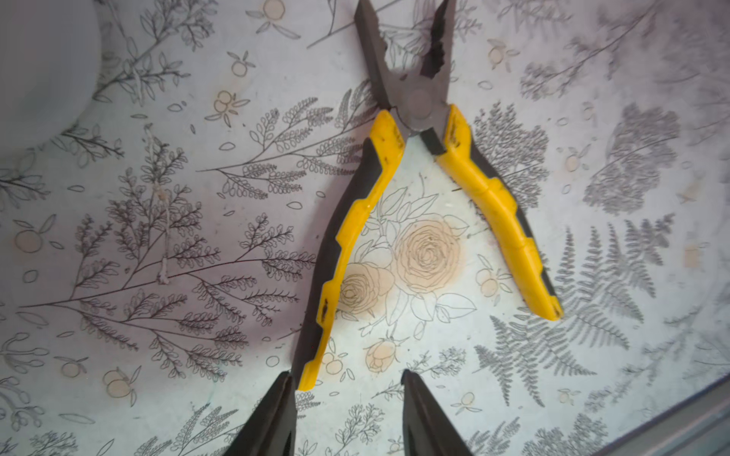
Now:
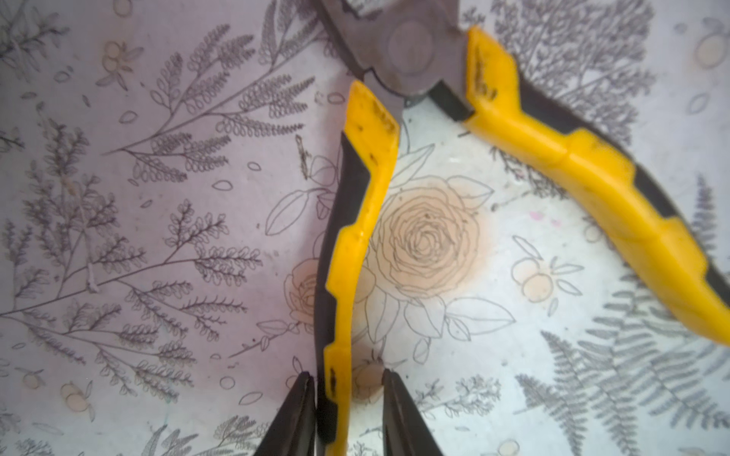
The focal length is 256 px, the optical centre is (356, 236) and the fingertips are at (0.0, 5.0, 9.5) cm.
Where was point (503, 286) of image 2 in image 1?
[471, 286]
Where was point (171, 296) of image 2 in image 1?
[236, 288]
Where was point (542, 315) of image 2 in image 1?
[491, 305]
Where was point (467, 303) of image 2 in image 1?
[450, 296]
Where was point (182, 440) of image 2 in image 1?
[221, 417]
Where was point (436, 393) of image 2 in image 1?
[426, 361]
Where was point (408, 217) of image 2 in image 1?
[419, 238]
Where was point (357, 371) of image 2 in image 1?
[375, 347]
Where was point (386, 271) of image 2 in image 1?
[402, 274]
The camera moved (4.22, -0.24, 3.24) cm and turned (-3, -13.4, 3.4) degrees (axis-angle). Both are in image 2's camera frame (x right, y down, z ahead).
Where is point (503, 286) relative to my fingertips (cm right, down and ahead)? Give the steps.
Match in image 1: (471, 286)
Lens distortion: small
With the camera's turn undone = (471, 286) rotated by (3, 13.4, -3.4) degrees = (554, 269)
Disparity in x = 554 − 503 = 51 px
Pixels from centre = 554 − 356 = 198 px
Depth = (focal length × move right − pixels from centre × move ahead) ÷ disparity = (256 × 4.22 − 198 × 3.24) ÷ 51 = (1080.32 − 641.52) ÷ 51 = 438.8 ÷ 51 = 8.6 cm
Right of the camera = (x − centre x) × depth ÷ focal length = (503 − 356) × 8.6 ÷ 256 = 4.9 cm
Down from the camera = (y − centre y) × depth ÷ focal length = (286 − 236) × 8.6 ÷ 256 = 1.7 cm
Offset = (right, down, depth) − fingertips = (4.9, 1.7, 8.6) − (0.0, 5.0, 9.5) = (4.9, -3.3, -0.9) cm
Would closing now pinch that exact spot? no
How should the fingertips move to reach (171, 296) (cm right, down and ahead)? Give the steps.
Match in image 1: (236, 288)
Lens distortion: small
With the camera's turn undone = (236, 288) rotated by (3, 13.4, -3.4) degrees = (306, 276)
Disparity in x = 306 − 171 = 135 px
Pixels from centre = 306 − 356 = -50 px
Depth = (focal length × move right − pixels from centre × move ahead) ÷ disparity = (256 × 4.22 − (-50) × 3.24) ÷ 135 = (1080.32 − (-162)) ÷ 135 = 1242.32 ÷ 135 = 9.2 cm
Right of the camera ≈ -6.6 cm
Down from the camera ≈ 2.0 cm
Offset = (right, down, depth) − fingertips = (-6.6, 2.0, 9.2) − (0.0, 5.0, 9.5) = (-6.6, -3.0, -0.3) cm
Would closing now pinch that exact spot? no
